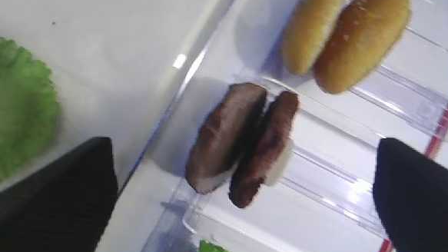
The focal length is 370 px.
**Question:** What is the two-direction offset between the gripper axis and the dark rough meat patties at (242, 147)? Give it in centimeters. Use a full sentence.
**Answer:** The sideways and vertical offset from the gripper's axis to the dark rough meat patties at (242, 147) is 0.3 centimeters left and 8.0 centimeters down.

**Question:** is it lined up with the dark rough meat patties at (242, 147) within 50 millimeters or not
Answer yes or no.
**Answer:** No.

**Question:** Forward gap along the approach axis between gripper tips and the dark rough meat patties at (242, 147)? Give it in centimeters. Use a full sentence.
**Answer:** The dark rough meat patties at (242, 147) lies ahead of the gripper tips, along the gripper axis, by 13.4 centimeters.

